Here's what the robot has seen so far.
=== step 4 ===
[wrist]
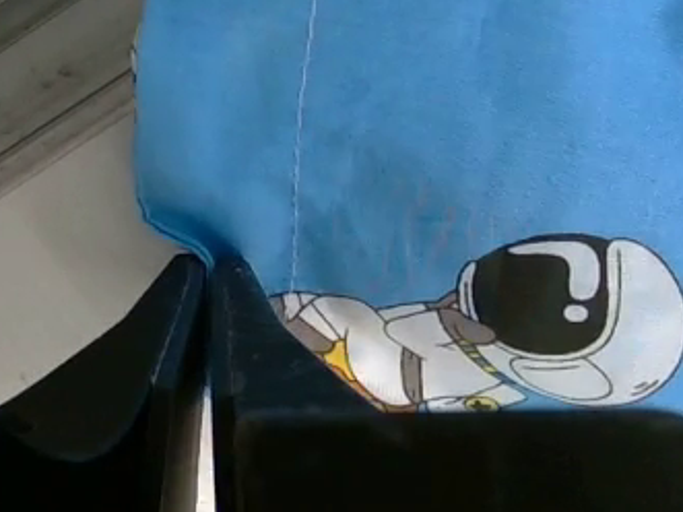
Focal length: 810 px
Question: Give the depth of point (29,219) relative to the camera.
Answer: Around 14.1 centimeters.

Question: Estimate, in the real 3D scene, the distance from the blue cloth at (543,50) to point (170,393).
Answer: Around 7.3 centimeters.

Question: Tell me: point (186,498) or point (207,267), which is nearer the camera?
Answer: Point (186,498).

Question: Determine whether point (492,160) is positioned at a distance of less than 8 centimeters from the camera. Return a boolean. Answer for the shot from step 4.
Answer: False

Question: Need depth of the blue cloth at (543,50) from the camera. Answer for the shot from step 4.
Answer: Around 12.0 centimeters.

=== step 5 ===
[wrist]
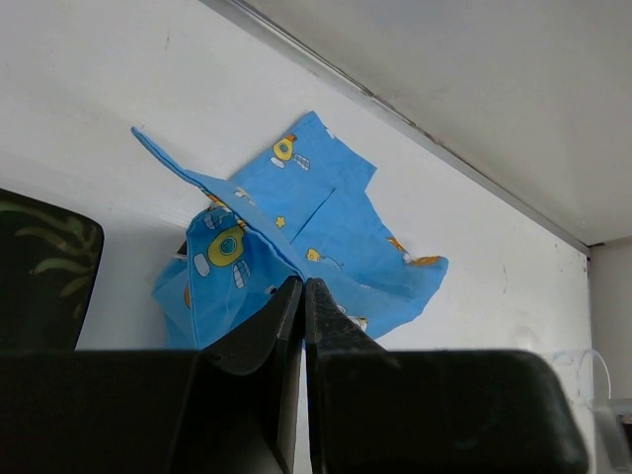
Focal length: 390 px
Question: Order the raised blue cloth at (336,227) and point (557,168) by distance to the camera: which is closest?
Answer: The raised blue cloth at (336,227).

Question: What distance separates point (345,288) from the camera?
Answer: Around 37.8 centimeters.

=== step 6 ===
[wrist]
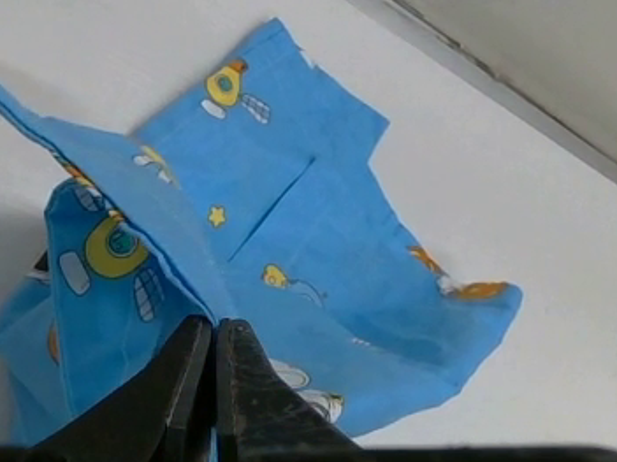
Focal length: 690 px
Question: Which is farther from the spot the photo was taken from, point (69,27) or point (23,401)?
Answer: Point (69,27).

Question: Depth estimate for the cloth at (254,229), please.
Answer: Around 39.5 centimeters.

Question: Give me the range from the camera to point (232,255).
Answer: Around 38.0 centimeters.

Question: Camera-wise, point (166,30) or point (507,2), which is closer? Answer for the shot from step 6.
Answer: Point (166,30).

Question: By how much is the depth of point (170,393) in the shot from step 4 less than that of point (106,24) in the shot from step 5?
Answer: 25.0 centimeters.

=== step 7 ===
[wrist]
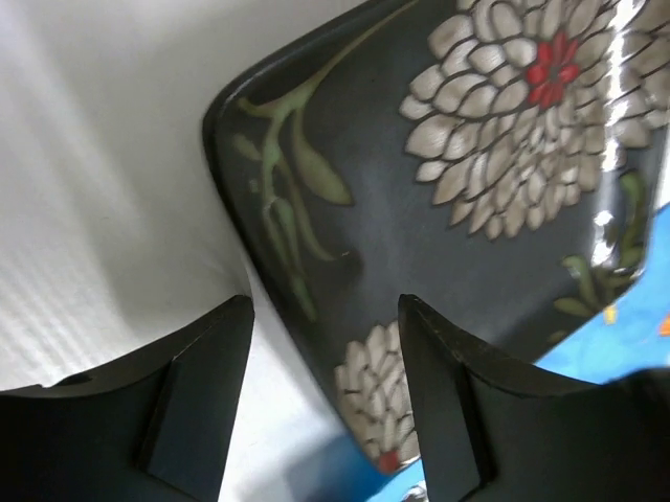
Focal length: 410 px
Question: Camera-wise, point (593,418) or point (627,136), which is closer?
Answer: Point (593,418).

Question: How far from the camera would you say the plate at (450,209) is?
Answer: Around 16.8 centimeters.

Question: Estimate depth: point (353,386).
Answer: Around 17.0 centimeters.

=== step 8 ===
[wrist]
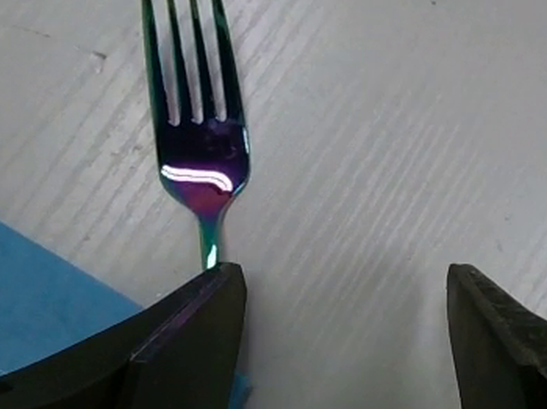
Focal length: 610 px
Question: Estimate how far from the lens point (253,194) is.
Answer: Around 16.3 centimeters.

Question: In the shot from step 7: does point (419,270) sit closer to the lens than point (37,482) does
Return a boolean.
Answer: False

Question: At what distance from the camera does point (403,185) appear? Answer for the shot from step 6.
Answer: Around 48.0 centimeters.

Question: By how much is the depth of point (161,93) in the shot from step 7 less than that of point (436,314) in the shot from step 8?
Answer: 4.9 centimeters.

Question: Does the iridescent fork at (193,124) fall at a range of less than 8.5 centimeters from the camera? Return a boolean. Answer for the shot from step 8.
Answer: False

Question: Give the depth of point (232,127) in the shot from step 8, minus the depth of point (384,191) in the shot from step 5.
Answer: -31.9 centimeters.

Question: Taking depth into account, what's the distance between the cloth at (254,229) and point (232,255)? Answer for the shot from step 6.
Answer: Around 2.4 centimeters.

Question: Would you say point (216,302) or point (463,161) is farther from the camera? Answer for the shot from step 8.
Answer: Point (463,161).

